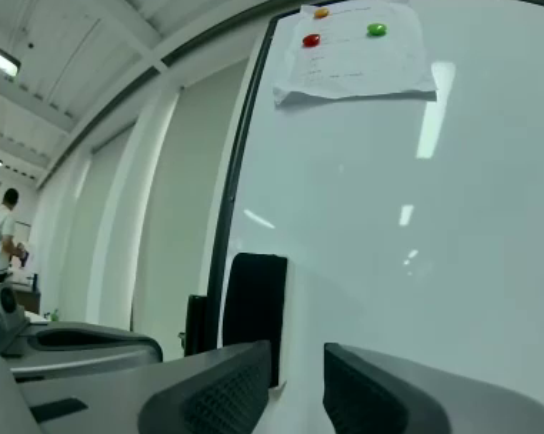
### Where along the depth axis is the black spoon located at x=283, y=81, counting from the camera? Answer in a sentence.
I don't see the black spoon anywhere in the frame.

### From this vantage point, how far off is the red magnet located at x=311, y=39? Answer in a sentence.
The z-distance from the camera to the red magnet located at x=311, y=39 is 29.8cm.

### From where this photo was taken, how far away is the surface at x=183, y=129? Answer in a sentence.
The camera's distance to the surface at x=183, y=129 comes out to 144.3cm.

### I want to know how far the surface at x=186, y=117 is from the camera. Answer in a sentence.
The surface at x=186, y=117 appears at a camera distance of 147.4cm.

